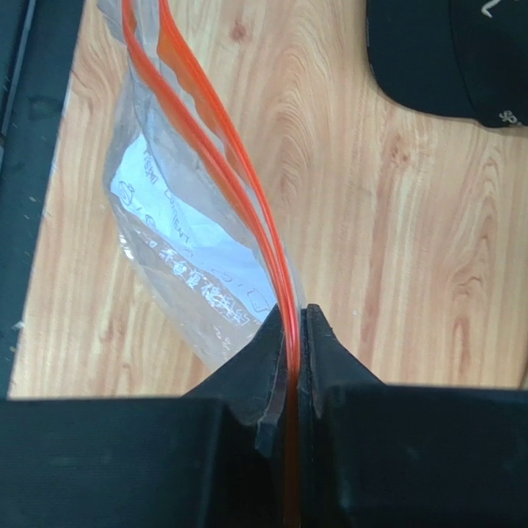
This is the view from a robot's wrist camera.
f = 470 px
the black cap z-depth = 40 centimetres
the black cap left-right relation to gripper = right
